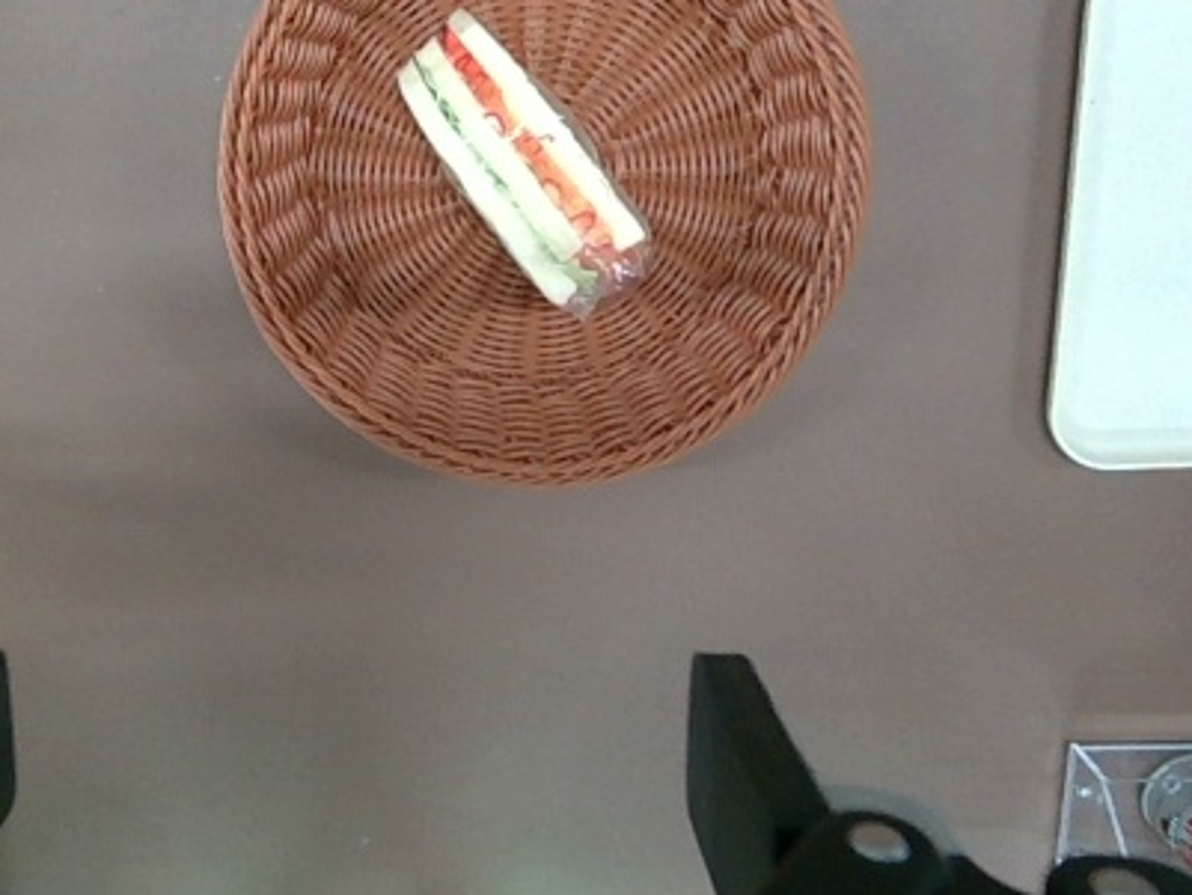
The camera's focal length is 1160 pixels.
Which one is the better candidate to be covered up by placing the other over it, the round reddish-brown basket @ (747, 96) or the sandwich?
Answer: the sandwich
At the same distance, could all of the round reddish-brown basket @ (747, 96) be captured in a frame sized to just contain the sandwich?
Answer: no
